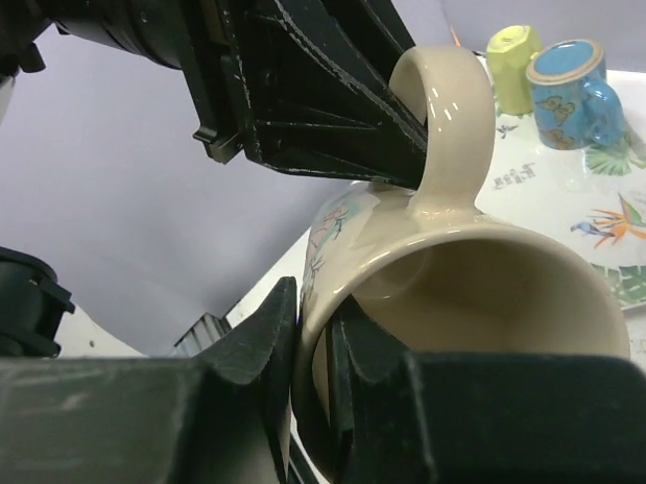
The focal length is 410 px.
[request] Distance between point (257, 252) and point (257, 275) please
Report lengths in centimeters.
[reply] Approximately 5.4 cm.
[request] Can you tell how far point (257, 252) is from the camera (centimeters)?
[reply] Approximately 81.4 cm.
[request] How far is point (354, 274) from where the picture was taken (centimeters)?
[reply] That's 10.1 cm.
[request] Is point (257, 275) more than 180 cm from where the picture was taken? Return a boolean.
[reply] false
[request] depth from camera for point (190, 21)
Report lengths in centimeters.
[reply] Roughly 13.6 cm from the viewpoint.
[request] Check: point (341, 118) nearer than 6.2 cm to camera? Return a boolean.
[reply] false
